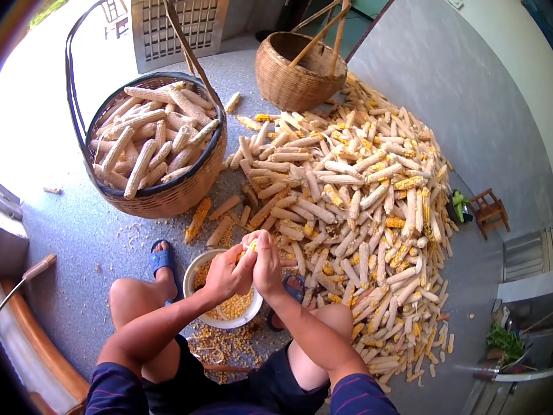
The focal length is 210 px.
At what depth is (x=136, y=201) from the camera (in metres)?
0.482

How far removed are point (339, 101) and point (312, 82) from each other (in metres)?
0.793

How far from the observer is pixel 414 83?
1.365 m

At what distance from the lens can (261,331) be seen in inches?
30.99

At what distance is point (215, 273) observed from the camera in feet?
1.194

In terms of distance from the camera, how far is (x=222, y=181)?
0.981 m

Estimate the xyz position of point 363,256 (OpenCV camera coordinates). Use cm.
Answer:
(36.5, 21.1, 83.4)

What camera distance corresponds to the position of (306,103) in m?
1.070

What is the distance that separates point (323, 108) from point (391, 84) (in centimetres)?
85.7

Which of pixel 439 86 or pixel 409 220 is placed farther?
pixel 439 86

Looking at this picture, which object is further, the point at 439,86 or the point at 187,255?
the point at 439,86

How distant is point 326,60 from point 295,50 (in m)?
0.222

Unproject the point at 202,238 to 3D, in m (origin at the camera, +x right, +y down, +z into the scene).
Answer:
(-0.324, 0.134, 0.878)

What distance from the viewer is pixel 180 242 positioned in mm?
835

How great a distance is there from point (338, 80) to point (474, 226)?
204.4 cm

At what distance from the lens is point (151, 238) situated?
80.7 cm

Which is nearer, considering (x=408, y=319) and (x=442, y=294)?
(x=408, y=319)

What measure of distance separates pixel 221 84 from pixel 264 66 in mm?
372

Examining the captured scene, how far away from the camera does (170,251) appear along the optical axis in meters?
0.801

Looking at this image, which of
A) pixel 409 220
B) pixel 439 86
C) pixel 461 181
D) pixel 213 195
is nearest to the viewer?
pixel 409 220

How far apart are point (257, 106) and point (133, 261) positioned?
3.534ft

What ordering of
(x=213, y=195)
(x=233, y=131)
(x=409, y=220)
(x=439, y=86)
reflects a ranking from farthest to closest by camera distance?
(x=439, y=86) > (x=233, y=131) > (x=213, y=195) > (x=409, y=220)

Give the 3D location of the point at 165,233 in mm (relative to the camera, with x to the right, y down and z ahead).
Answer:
(-485, 109, 829)
